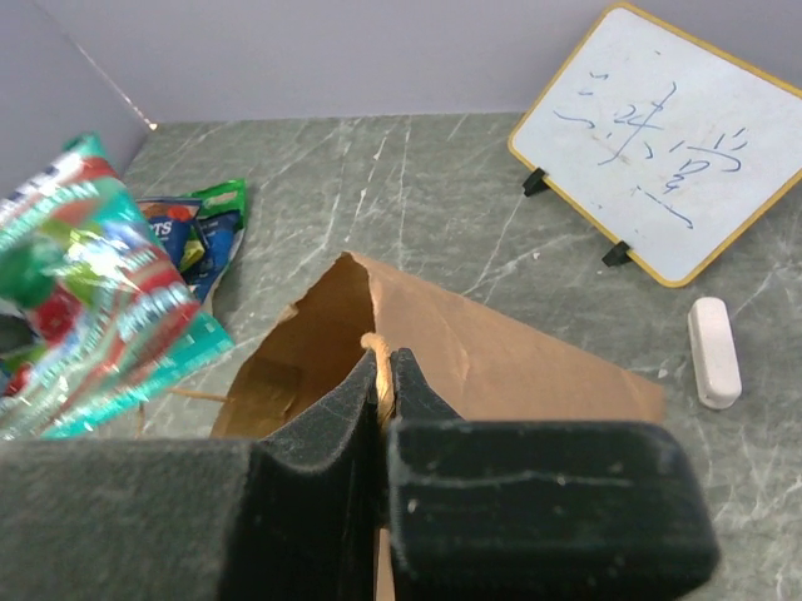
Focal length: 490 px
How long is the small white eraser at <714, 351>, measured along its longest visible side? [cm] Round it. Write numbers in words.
Eleven centimetres
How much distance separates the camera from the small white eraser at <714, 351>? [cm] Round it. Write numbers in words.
Forty-six centimetres
